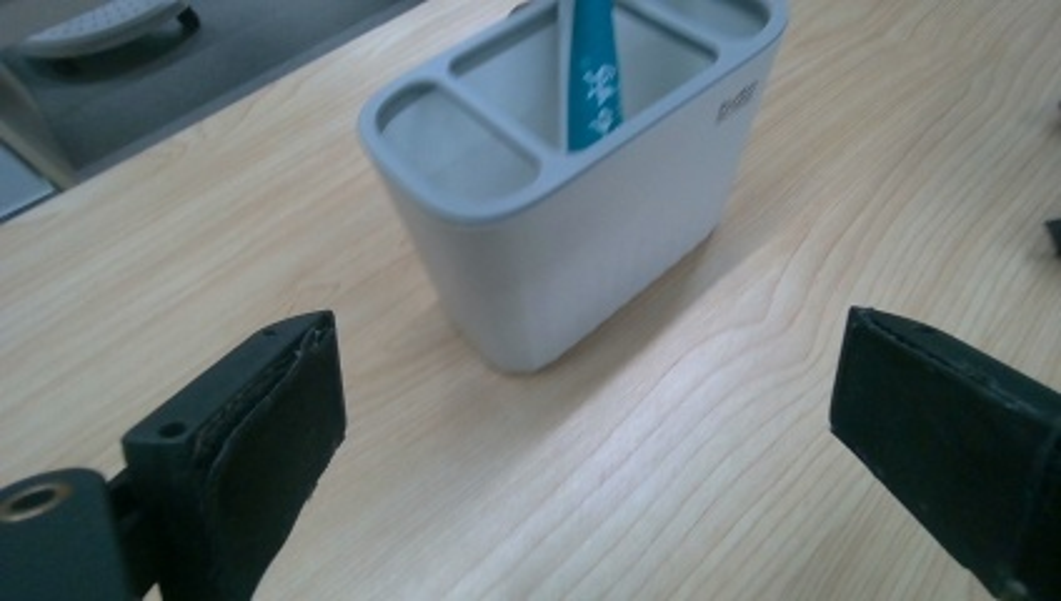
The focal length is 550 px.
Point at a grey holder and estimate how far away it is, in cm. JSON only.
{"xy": [589, 236], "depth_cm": 18.4}
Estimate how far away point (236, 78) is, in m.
1.410
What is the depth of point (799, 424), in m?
0.223
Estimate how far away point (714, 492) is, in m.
0.212
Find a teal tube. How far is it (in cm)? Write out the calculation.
Location: (596, 86)
Opposite edges: (569, 76), (619, 76)
Apparent size = 619 - 569 = 50 px
Physical size ~ 1.8 cm
Distance = focal length * physical size / apparent size = 550 * 1.8 / 50 = 19.8 cm
